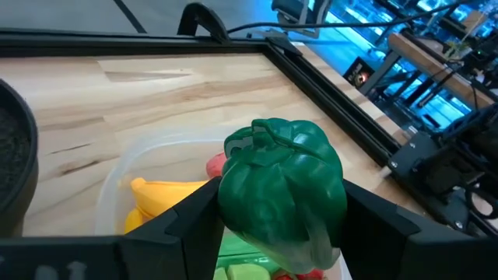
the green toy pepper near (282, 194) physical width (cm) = 4.2
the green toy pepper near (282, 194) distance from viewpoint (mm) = 80
